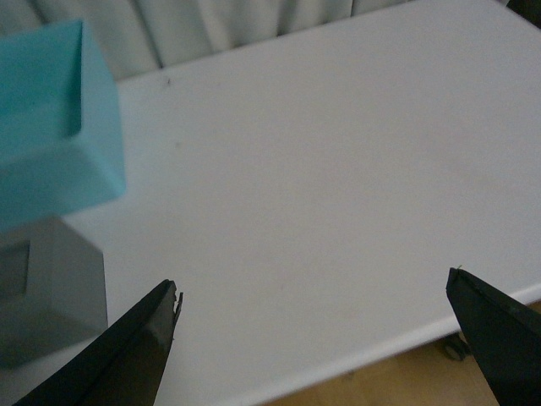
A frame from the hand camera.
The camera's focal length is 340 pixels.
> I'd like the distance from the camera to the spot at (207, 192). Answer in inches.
15.3 in.
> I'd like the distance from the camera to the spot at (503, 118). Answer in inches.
15.9 in.
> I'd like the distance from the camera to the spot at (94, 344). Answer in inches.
2.9 in.
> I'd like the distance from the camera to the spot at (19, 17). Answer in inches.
16.2 in.
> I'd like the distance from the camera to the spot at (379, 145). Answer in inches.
15.8 in.
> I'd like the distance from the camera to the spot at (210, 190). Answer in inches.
15.3 in.
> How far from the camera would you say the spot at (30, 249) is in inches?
10.6 in.
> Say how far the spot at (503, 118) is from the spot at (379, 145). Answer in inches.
6.1 in.
